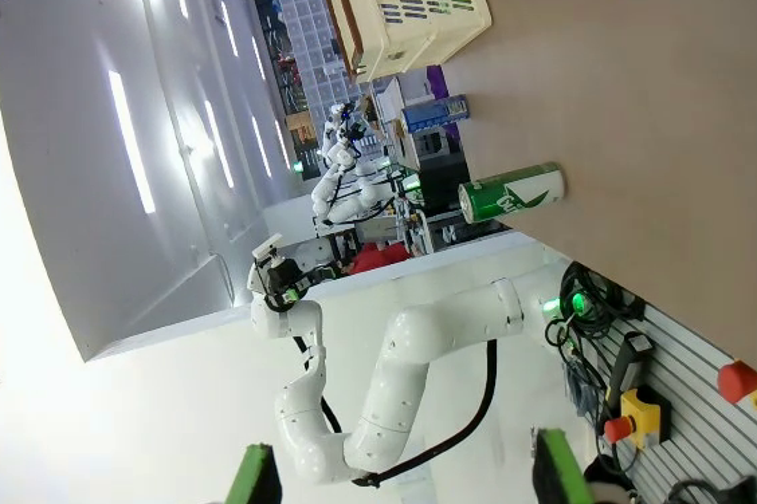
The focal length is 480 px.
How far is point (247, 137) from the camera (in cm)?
529.8
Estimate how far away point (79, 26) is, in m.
2.216
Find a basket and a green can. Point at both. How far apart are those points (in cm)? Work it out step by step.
Basket: at (410, 0), depth: about 59.7 cm
Green can: at (513, 191), depth: about 57.2 cm
Offset in the image plane: about 31.2 cm
Depth offset = 59.7 - 57.2 = 2.5 cm
Distance = sqrt(offset in the image plane^2 + depth offset^2) = sqrt(31.2^2 + 2.5^2) = 31.3 cm
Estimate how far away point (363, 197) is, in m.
2.973
